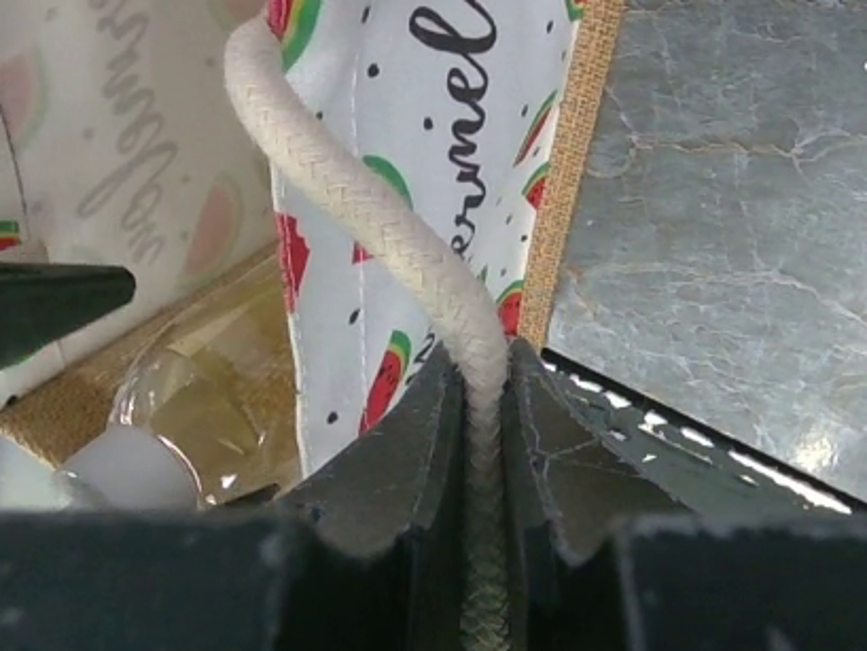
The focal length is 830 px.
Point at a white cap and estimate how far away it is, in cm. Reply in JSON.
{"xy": [124, 467], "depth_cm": 19.4}
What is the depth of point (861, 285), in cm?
26.9
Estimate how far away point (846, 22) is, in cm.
23.5
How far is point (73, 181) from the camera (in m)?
0.262
